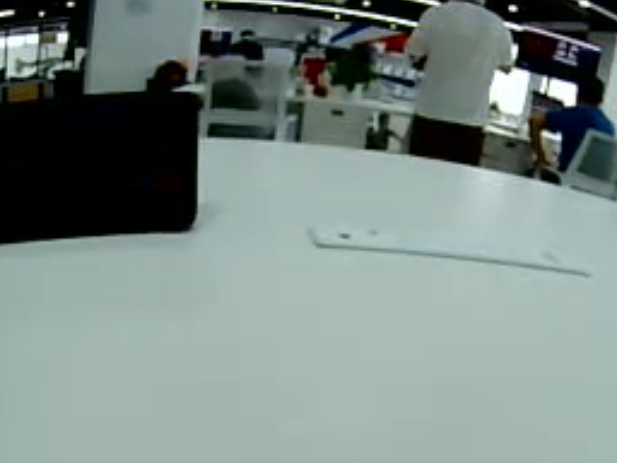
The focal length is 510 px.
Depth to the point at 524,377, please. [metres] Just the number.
0.272

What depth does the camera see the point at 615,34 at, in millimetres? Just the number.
5946

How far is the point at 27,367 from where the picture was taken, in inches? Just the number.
9.3

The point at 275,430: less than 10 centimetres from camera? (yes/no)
no

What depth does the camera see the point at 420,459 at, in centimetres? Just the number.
19.9

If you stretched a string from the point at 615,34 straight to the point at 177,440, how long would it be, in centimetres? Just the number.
773.8

